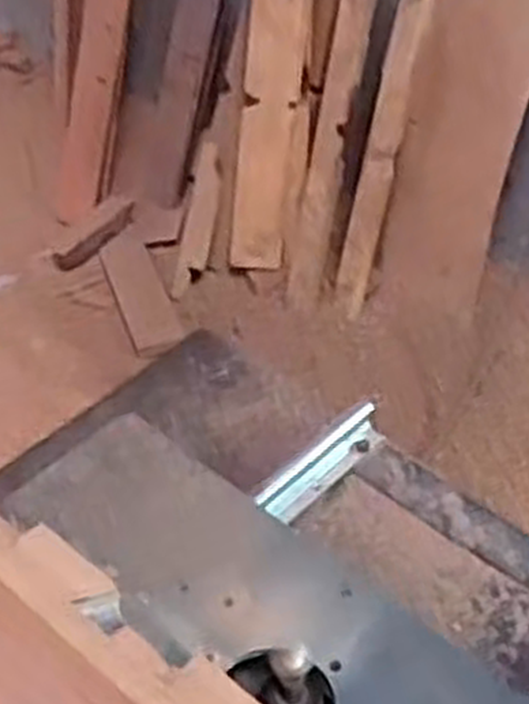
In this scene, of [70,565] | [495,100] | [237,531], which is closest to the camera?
[70,565]

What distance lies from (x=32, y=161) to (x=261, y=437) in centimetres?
164.6

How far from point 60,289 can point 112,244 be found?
139 millimetres

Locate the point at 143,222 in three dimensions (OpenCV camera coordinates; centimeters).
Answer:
(-25.5, -27.0, 220.7)

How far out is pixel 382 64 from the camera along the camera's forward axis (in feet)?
5.978

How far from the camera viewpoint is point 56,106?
239.5 centimetres

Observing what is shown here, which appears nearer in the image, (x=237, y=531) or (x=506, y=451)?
(x=237, y=531)

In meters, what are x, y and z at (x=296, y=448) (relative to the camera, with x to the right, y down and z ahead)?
(0.026, 0.080, 0.832)

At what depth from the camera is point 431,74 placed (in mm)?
1754

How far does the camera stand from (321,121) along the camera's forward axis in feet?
6.237

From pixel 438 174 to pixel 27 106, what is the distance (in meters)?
1.073

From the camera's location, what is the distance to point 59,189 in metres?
2.254

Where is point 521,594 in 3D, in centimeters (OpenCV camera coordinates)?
(18.4, 17.3, 71.4)

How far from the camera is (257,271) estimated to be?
2007 millimetres

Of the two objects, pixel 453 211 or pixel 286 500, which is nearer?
pixel 286 500

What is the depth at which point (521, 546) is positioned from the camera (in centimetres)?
74.1

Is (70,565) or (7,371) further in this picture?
(7,371)

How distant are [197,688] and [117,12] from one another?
1854mm

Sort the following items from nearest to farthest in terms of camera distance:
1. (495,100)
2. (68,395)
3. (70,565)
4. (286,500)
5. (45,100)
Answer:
(70,565) < (286,500) < (495,100) < (68,395) < (45,100)

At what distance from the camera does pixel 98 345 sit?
1956 mm

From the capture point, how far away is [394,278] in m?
1.937

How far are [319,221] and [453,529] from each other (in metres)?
1.248

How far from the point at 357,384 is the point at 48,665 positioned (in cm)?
137.0
